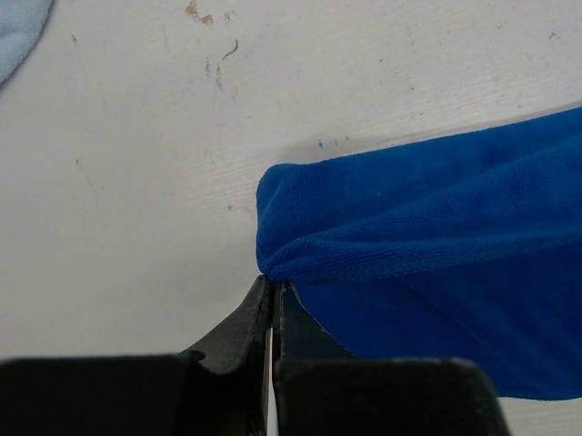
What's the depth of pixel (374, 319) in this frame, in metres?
0.235 metres
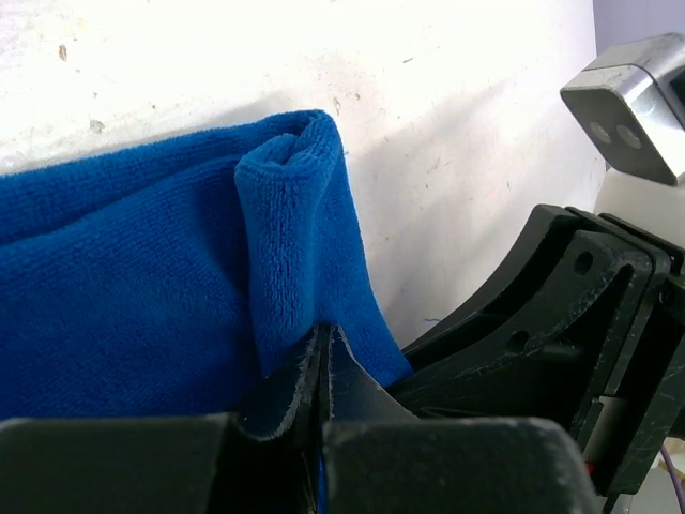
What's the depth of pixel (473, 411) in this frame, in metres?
0.155 metres
